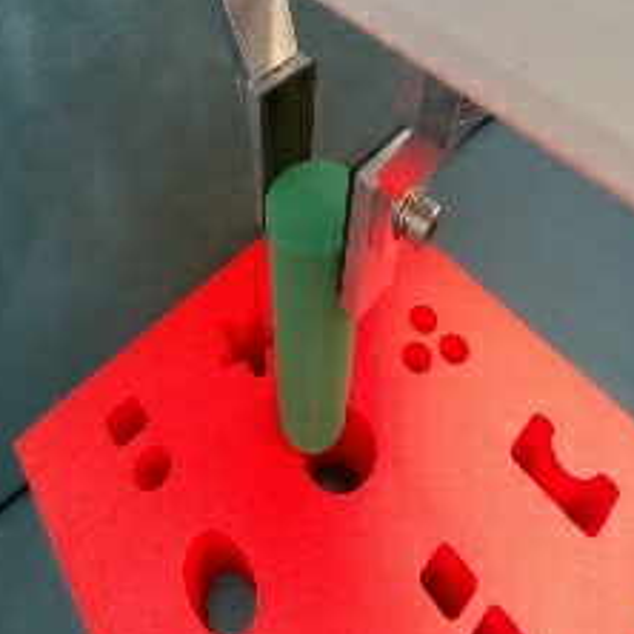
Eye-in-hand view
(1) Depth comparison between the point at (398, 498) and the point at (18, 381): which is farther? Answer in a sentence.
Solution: That's the point at (18, 381).
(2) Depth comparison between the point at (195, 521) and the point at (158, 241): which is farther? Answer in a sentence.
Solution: That's the point at (158, 241).
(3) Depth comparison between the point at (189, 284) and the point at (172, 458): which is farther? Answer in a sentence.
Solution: That's the point at (189, 284).
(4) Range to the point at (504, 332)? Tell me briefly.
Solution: Roughly 244 millimeters from the viewpoint.
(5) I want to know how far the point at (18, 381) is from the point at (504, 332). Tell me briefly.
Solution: Straight line: 268 millimeters.
